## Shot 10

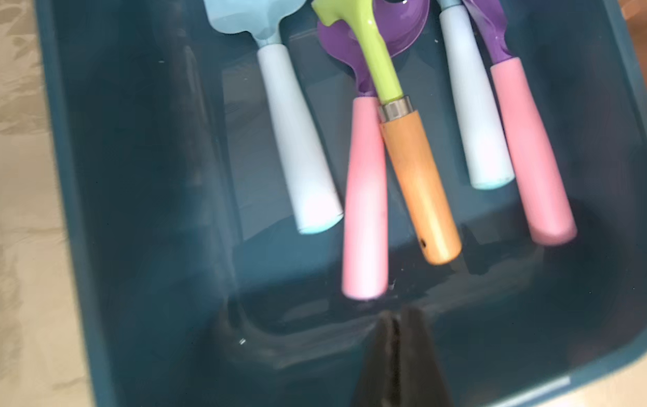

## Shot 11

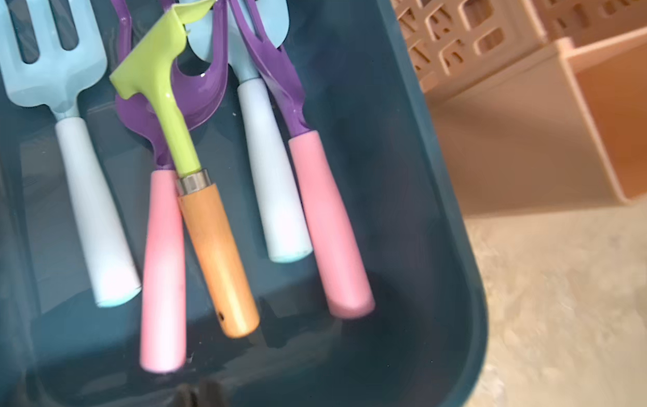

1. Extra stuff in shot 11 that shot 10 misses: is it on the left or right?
right
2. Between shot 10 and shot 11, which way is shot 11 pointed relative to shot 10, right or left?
right
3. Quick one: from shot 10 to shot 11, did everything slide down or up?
down
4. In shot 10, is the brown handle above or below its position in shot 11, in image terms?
above
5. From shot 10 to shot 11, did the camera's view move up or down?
up
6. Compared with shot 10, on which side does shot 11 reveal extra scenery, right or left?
right
